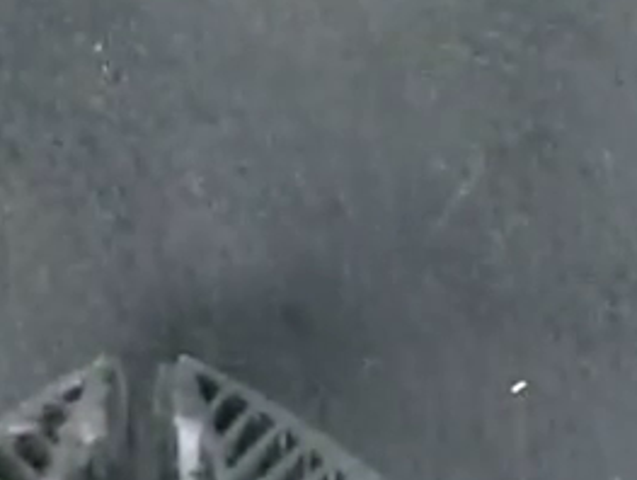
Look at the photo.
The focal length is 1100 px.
| the surface at (425, 52) depth (from camera) | 17 centimeters |
| viewer distance to the surface at (260, 379) | 16 centimeters |
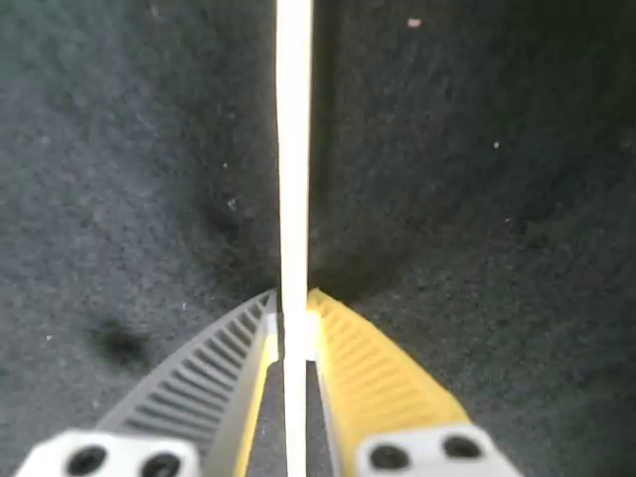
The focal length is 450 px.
| the surface at (260, 205) depth (from camera) | 9 centimeters |
| viewer distance to the surface at (621, 79) | 9 centimeters |
